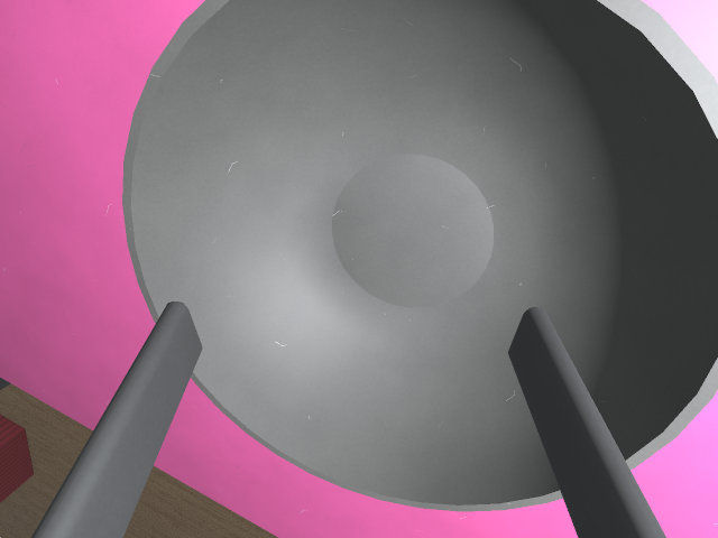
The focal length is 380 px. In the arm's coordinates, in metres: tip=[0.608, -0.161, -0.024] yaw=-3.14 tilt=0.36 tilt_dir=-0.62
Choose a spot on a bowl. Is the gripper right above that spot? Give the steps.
Bowl: pixel (431, 229)
Where the gripper would land: (404, 238)
Gap right in the image ~ 0.009 m
Gap up in the image ~ 0.005 m
Image right, in the arm's axes = (cos(yaw), sin(yaw)) = (cos(-3.14), sin(-3.14)) = (-1.000, -0.002)
Image up, in the arm's axes = (-sin(yaw), cos(yaw)) = (0.002, -1.000)
Move = gap right * image right + gap up * image up = 0.009 * (-1.000, -0.002) + 0.005 * (0.002, -1.000) = (-0.009, -0.005) m
New position = tip + move = (0.608, -0.161) + (-0.009, -0.005) = (0.599, -0.166) m
Distance to move = sqrt((-0.009)**2 + (-0.005)**2) = 0.010 m
Lined up (within 0.02 m)? 0.010 < 0.02, so yes
